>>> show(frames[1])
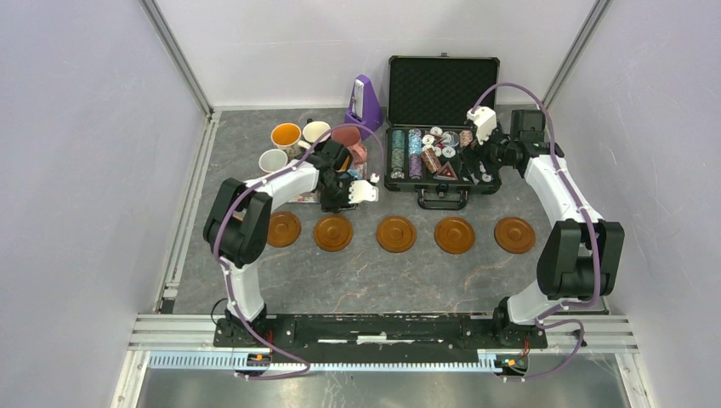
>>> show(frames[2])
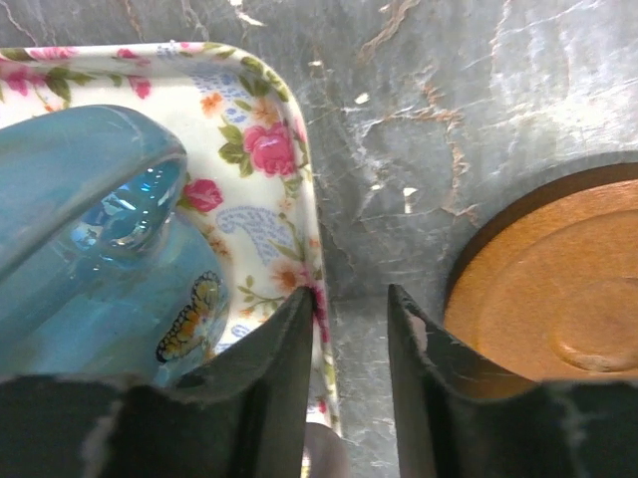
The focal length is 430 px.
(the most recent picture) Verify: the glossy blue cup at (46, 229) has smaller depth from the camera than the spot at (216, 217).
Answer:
Yes
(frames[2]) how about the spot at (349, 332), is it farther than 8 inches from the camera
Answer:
No
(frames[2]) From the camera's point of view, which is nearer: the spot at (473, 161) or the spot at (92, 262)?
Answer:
The spot at (92, 262)
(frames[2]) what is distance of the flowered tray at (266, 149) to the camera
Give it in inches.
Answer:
5.3 inches
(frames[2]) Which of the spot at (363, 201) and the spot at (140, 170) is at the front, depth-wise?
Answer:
The spot at (140, 170)
